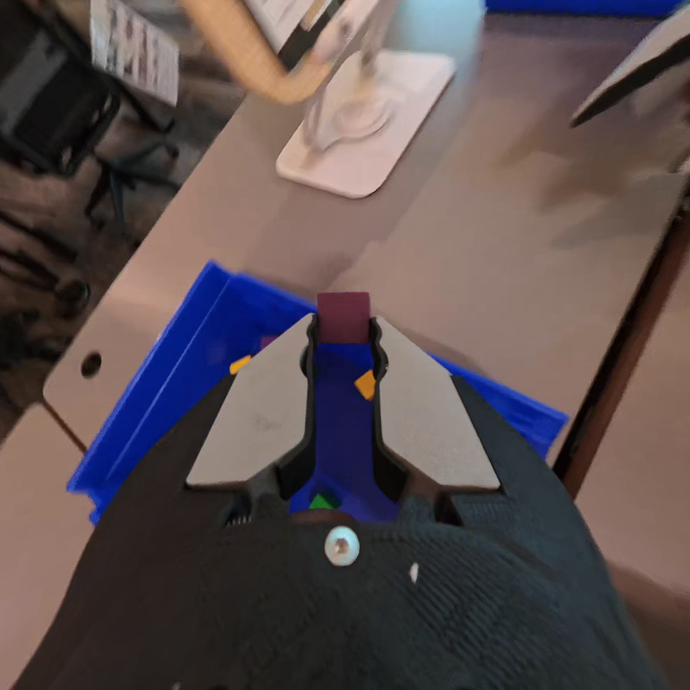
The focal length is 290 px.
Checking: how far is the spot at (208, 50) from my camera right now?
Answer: The depth is 2031 millimeters.
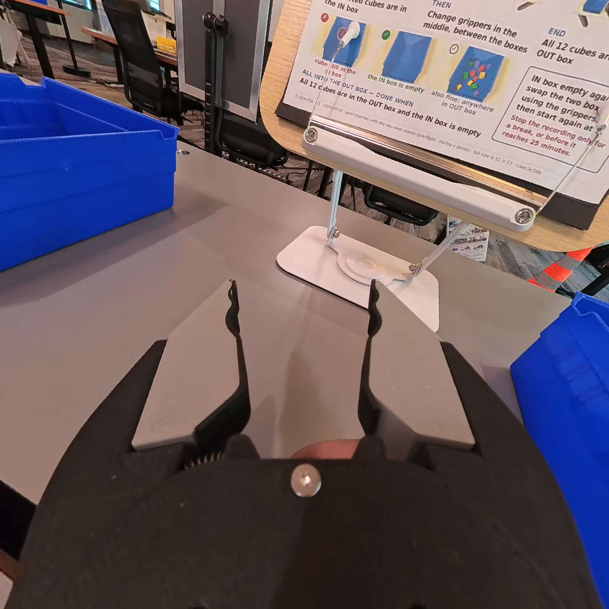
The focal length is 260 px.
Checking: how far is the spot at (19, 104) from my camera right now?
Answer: The depth is 324 millimeters.
